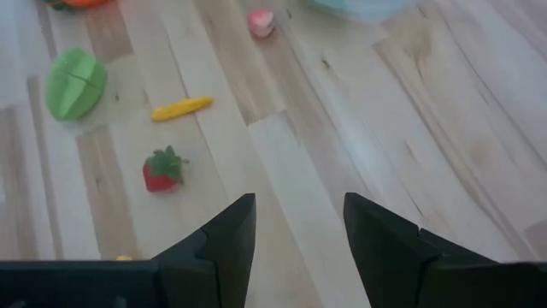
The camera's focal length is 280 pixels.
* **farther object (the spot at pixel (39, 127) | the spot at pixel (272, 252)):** The spot at pixel (39, 127)
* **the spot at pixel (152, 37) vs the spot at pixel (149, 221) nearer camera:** The spot at pixel (149, 221)
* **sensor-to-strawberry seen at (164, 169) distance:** 0.250 metres
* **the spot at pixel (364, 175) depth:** 0.257 metres
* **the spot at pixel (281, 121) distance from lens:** 0.280 metres
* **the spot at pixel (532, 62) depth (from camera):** 0.268 metres
